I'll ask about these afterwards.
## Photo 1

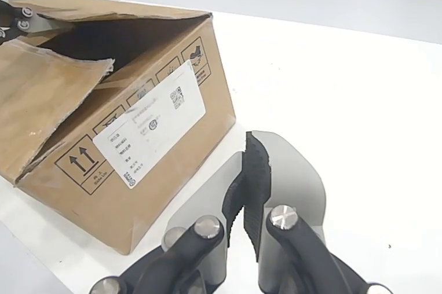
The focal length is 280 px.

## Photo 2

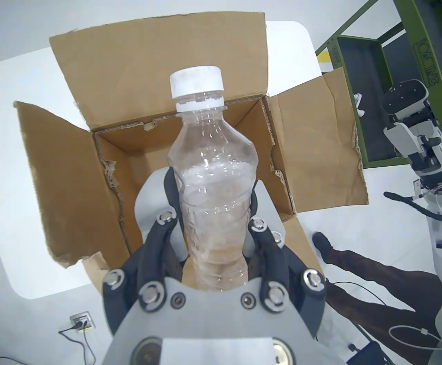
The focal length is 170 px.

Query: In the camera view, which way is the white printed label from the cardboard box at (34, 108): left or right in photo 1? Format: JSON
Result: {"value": "right"}
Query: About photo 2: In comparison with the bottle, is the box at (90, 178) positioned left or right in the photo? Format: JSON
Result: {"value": "left"}
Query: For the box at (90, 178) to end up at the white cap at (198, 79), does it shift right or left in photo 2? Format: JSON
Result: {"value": "right"}
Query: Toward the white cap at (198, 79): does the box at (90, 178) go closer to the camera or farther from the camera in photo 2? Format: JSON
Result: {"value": "closer"}
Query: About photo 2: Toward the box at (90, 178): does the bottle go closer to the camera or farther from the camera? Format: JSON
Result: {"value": "farther"}
